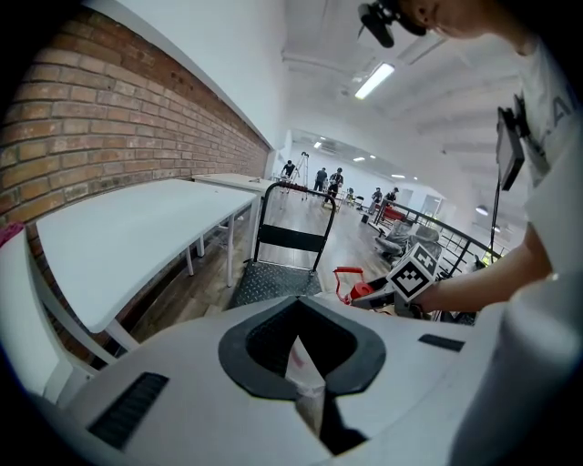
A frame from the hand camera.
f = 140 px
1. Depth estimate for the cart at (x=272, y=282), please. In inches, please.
36.9 inches, roughly.
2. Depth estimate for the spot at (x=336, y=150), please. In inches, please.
179.1 inches, roughly.
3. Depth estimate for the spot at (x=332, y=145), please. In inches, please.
175.4 inches, roughly.
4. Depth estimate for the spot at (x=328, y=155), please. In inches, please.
186.7 inches, roughly.
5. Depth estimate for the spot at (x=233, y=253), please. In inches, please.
54.7 inches, roughly.
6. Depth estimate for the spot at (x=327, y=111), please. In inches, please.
112.2 inches, roughly.
